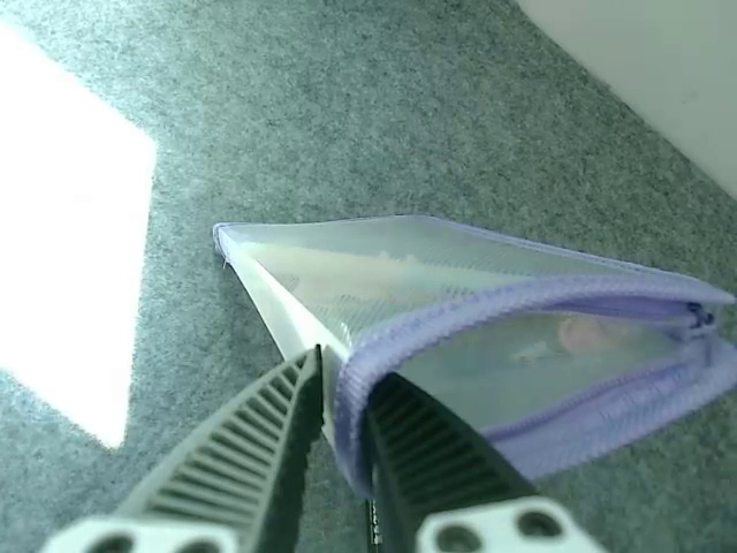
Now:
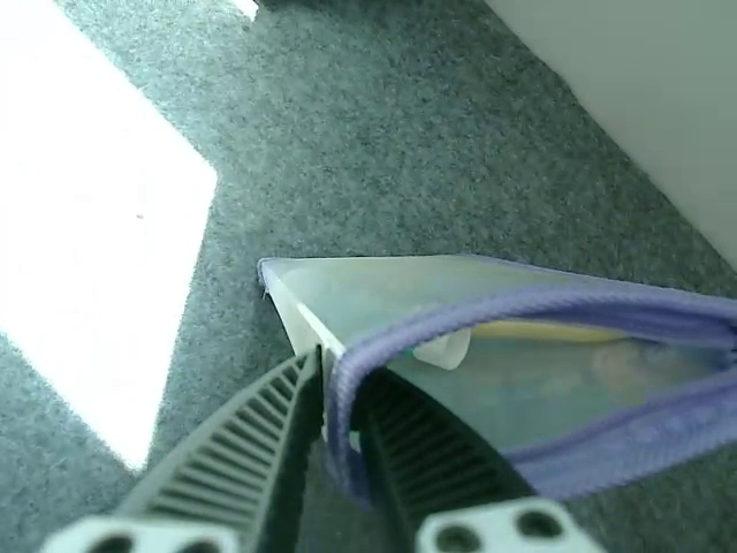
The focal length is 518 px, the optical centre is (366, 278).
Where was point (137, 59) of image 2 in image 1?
[51, 31]
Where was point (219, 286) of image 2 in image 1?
[172, 256]
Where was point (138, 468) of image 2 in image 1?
[116, 446]
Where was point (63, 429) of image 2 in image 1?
[33, 418]
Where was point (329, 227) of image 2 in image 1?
[280, 182]
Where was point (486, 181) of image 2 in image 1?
[439, 114]
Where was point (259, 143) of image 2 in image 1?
[194, 104]
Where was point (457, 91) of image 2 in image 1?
[399, 23]
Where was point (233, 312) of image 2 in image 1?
[190, 281]
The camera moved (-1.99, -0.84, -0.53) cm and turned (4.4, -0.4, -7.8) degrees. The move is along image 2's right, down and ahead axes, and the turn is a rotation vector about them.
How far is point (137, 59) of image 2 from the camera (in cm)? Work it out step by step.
Same point in image 1: (51, 31)
Lens distortion: small
Corrected for the turn = (51, 31) rotated by (-4.4, 0.4, 7.8) degrees = (99, 41)
Shift in x = 99 − 137 = -38 px
Pixels from centre = 99 − 366 = -267 px
Depth = (focal length × move right − pixels from centre × move ahead) ÷ shift = (518 × (-1.99) − (-267) × (-0.53)) ÷ (-38) = (-1030.82 − 141.51) ÷ (-38) = -1172.33 ÷ (-38) = 30.9 cm
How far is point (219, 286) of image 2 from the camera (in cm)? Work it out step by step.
Same point in image 1: (172, 256)
Lens distortion: small
Corrected for the turn = (172, 256) rotated by (-4.4, 0.4, 7.8) degrees = (179, 270)
Shift in x = 179 − 219 = -40 px
Pixels from centre = 179 − 366 = -187 px
Depth = (focal length × move right − pixels from centre × move ahead) ÷ shift = (518 × (-1.99) − (-187) × (-0.53)) ÷ (-40) = (-1030.82 − 99.11) ÷ (-40) = -1129.93 ÷ (-40) = 28.2 cm
